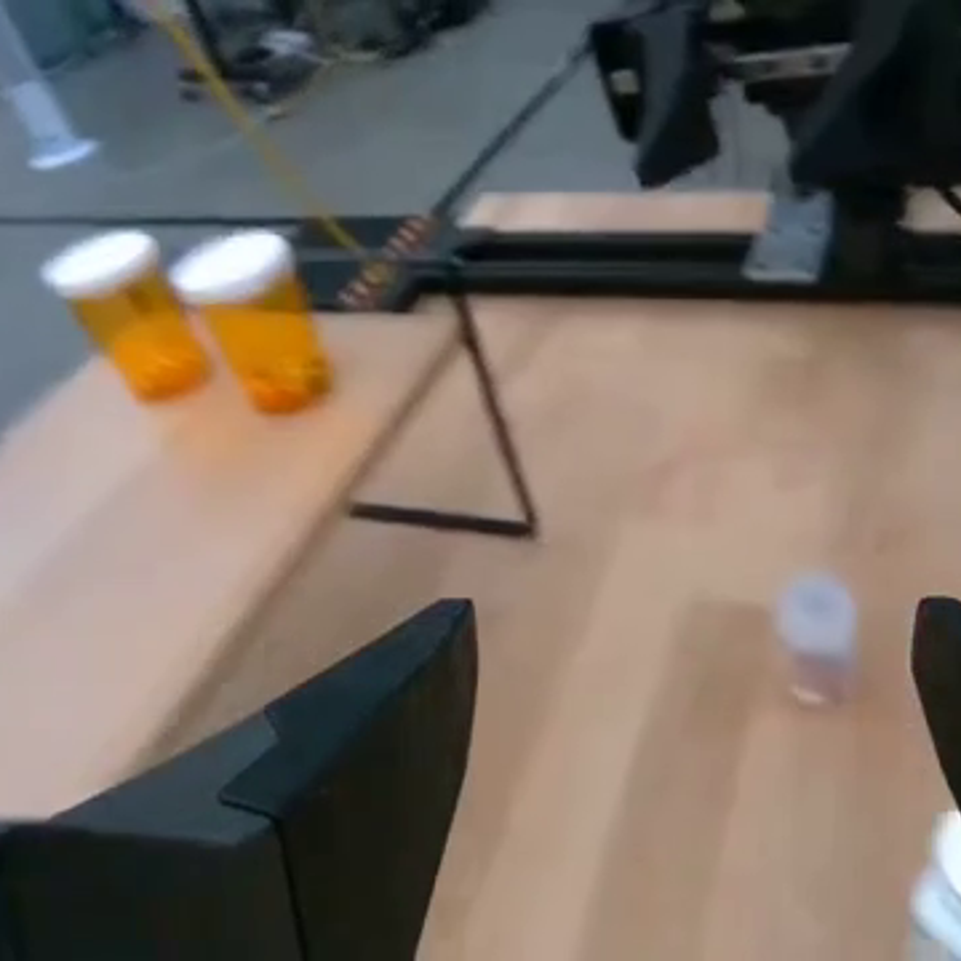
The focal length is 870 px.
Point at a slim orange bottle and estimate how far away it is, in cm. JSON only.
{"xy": [236, 276], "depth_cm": 33.5}
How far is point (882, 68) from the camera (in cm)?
29.3
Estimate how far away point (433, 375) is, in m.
0.390
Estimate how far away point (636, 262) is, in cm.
68.7
